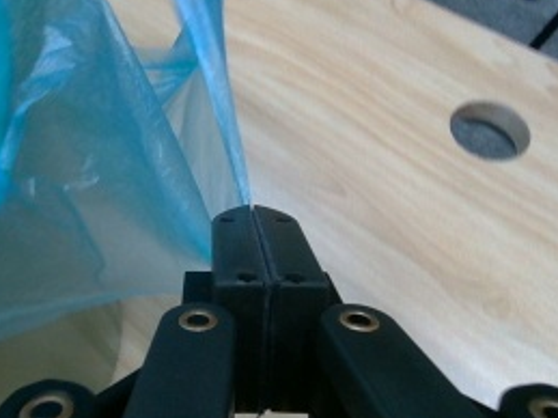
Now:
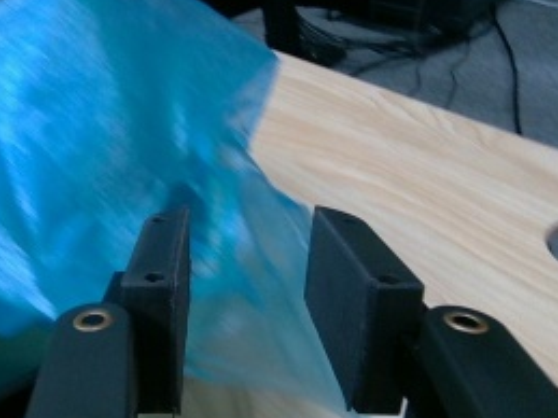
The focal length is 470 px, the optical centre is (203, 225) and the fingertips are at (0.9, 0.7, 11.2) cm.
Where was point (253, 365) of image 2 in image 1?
[129, 286]
